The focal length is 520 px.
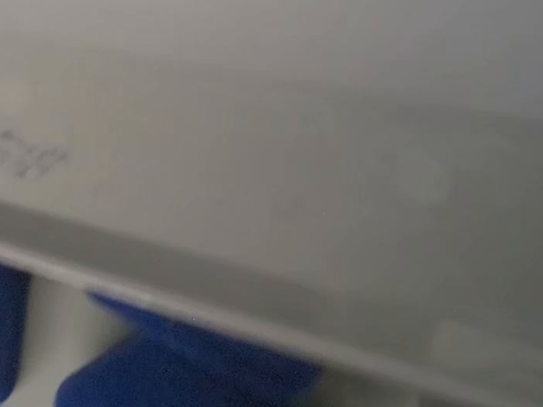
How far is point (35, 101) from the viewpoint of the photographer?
3.88 inches

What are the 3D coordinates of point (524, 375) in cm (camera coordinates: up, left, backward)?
(-2.2, -3.3, -8.9)

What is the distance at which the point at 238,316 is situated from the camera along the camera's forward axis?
9.1cm

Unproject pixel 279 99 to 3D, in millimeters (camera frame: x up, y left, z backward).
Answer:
(17, 0, -97)

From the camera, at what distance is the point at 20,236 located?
94mm

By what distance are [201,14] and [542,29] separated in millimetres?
52

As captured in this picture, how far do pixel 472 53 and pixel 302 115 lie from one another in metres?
0.026

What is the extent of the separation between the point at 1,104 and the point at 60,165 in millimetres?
20

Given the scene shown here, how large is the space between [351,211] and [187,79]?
0.036m

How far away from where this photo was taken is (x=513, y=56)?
9.7 centimetres

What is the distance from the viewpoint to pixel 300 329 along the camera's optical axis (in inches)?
3.55

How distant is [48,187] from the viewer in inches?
3.75

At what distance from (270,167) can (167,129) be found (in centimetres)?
2.0

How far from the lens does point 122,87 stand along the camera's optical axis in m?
0.098

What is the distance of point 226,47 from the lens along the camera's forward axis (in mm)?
99

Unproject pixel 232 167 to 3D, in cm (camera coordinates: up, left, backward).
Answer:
(0.6, 0.7, -9.5)

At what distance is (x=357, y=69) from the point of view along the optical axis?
97mm

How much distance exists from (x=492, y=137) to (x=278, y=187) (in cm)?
3.1
